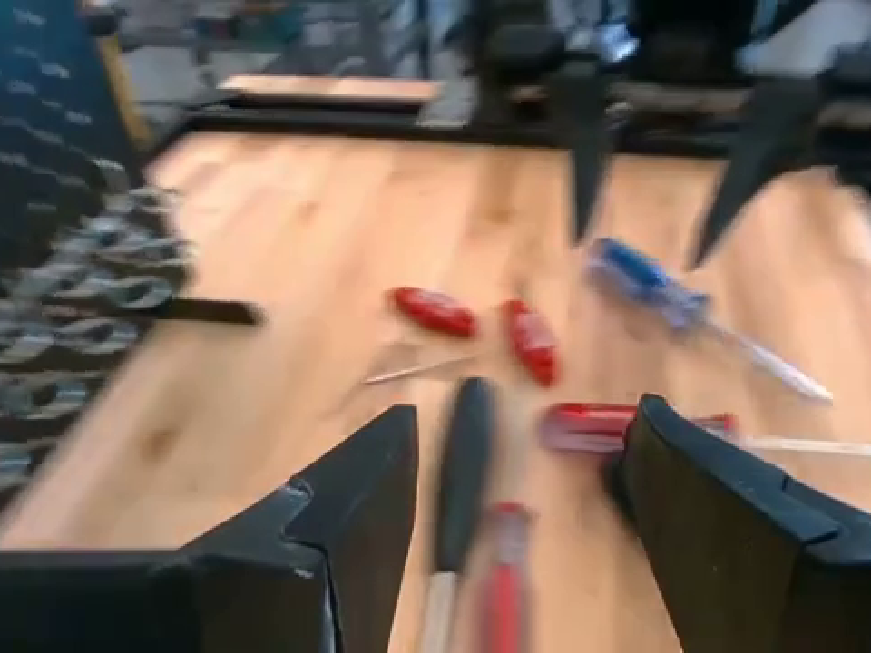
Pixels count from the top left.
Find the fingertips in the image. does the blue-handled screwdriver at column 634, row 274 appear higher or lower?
In the image, the blue-handled screwdriver at column 634, row 274 appears higher than the fingertips.
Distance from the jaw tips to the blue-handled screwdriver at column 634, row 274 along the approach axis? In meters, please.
Estimated 0.330 m.
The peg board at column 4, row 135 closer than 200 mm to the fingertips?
nope
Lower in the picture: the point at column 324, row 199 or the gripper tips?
In the picture, the gripper tips appear lower than the point at column 324, row 199.
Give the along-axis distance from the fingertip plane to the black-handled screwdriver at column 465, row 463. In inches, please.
Around 6.8 in forward.
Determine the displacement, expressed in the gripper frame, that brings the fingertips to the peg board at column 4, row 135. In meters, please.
In the end effector's own frame, reaching the peg board at column 4, row 135 takes a move of 0.232 m left, 0.049 m up and 0.196 m forward.
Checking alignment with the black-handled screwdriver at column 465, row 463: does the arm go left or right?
The black-handled screwdriver at column 465, row 463? left.
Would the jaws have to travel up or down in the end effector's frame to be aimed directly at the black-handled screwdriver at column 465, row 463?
You'd move down.
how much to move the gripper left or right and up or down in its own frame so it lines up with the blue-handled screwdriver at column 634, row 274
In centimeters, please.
Move the gripper 11.3 cm right and 5.4 cm down.
